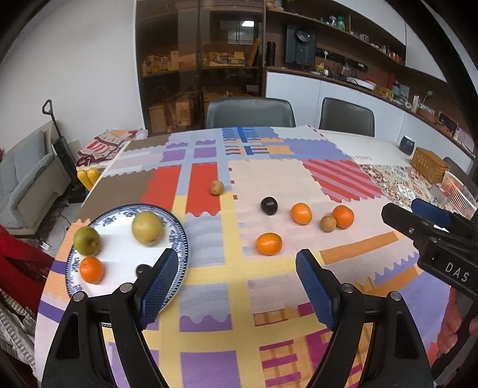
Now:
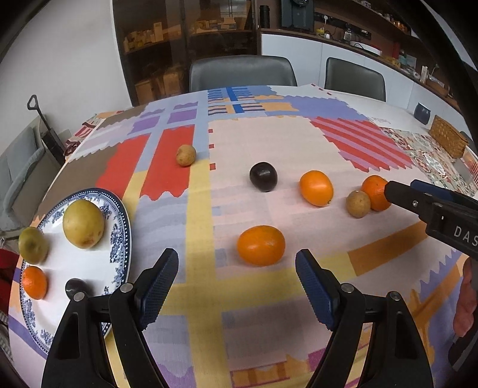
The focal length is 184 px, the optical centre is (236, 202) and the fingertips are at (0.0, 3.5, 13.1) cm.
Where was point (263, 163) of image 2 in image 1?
[269, 197]
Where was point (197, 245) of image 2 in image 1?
[230, 244]
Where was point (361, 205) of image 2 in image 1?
[329, 224]
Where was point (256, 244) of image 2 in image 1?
[267, 242]
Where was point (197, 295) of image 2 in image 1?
[232, 271]
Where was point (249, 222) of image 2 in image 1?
[261, 232]
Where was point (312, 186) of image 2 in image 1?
[299, 212]
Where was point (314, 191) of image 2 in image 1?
[300, 215]
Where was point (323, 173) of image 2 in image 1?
[306, 205]
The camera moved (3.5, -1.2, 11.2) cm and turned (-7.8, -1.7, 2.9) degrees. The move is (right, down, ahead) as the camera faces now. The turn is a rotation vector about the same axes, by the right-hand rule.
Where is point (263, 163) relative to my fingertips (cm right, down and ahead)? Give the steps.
Same point in image 1: (269, 197)
Lens distortion: too large to triangulate
Depth by eye ~ 18.1 cm
Right of the camera ~ 2.6 cm
Down from the camera ~ -4.0 cm
Offset = (right, down, depth) - fingertips = (2.6, -4.0, 18.1) - (0.0, 3.5, 13.1) = (2.6, -7.5, 5.0) cm
Between the fingers? no
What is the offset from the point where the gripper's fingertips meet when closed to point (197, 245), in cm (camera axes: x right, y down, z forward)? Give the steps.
Same point in image 1: (230, 244)
Lens distortion: small
Corrected for the turn = (230, 244) rotated by (7.8, 1.7, -2.9) degrees = (237, 218)
Disparity in x = 237 - 197 = 40 px
Pixels from centre = 237 - 236 = 1 px
Depth = (focal length * move right - pixels from centre * move ahead) / disparity = (184 * 3.5 - 1 * 11.2) / 40 = (644 - 11.2) / 40 = 632.8 / 40 = 15.8 cm
Right of the camera ~ -3.5 cm
Down from the camera ~ 3.8 cm
Offset = (right, down, depth) - fingertips = (-3.5, 3.8, 15.8) - (0.0, 3.5, 13.1) = (-3.5, 0.3, 2.7) cm
Between the fingers? no
